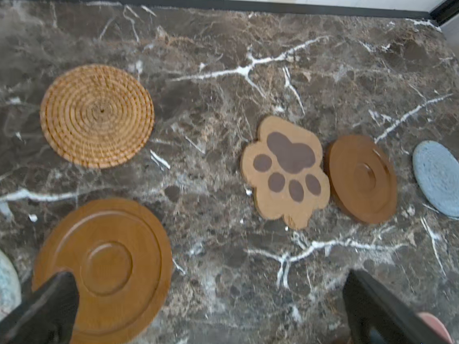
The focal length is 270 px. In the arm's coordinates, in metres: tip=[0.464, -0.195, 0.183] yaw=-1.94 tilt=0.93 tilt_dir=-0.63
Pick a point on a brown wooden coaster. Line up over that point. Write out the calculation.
Brown wooden coaster: at (109, 242)
Spot straight below the gripper: (147, 274)
Offset right in the picture ≈ -0.035 m
Offset up in the picture ≈ 0.024 m
Picture right, in the arm's axes = (cos(yaw), sin(yaw)) = (cos(-1.94), sin(-1.94)) = (-0.361, -0.933)
Picture up, in the arm's axes = (-sin(yaw), cos(yaw)) = (0.933, -0.361)
Move = offset right * picture right + offset up * picture up = -0.035 * (-0.361, -0.933) + 0.024 * (0.933, -0.361) = (0.035, 0.024) m
Goal = tip + move = (0.464, -0.195) + (0.035, 0.024) = (0.499, -0.171) m
Length of the move = sqrt(0.035^2 + 0.024^2) = 0.042 m
Lined up before moving (within 0.02 m)? 0.042 >= 0.02, so no
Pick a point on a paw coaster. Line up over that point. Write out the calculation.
Paw coaster: at (286, 177)
Spot straight below the gripper: (147, 274)
Offset right in the picture ≈ 0.151 m
Offset up in the picture ≈ 0.093 m
Picture right, in the arm's axes = (cos(yaw), sin(yaw)) = (cos(-1.94), sin(-1.94)) = (-0.361, -0.933)
Picture up, in the arm's axes = (-sin(yaw), cos(yaw)) = (0.933, -0.361)
Move = offset right * picture right + offset up * picture up = 0.151 * (-0.361, -0.933) + 0.093 * (0.933, -0.361) = (0.032, -0.174) m
Goal = tip + move = (0.464, -0.195) + (0.032, -0.174) = (0.496, -0.369) m
Length of the move = sqrt(0.032^2 + (-0.174)^2) = 0.177 m
Lined up before moving (within 0.02 m)? 0.177 >= 0.02, so no
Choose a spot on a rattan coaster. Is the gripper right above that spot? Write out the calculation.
Rattan coaster: at (98, 105)
Spot straight below the gripper: (147, 274)
Offset right in the picture ≈ -0.062 m
Offset up in the picture ≈ 0.146 m
Picture right, in the arm's axes = (cos(yaw), sin(yaw)) = (cos(-1.94), sin(-1.94)) = (-0.361, -0.933)
Picture up, in the arm's axes = (-sin(yaw), cos(yaw)) = (0.933, -0.361)
Move = offset right * picture right + offset up * picture up = -0.062 * (-0.361, -0.933) + 0.146 * (0.933, -0.361) = (0.159, 0.005) m
Goal = tip + move = (0.464, -0.195) + (0.159, 0.005) = (0.623, -0.190) m
Length of the move = sqrt(0.159^2 + 0.005^2) = 0.159 m
Lined up (within 0.02 m)? 0.159 >= 0.02, so no
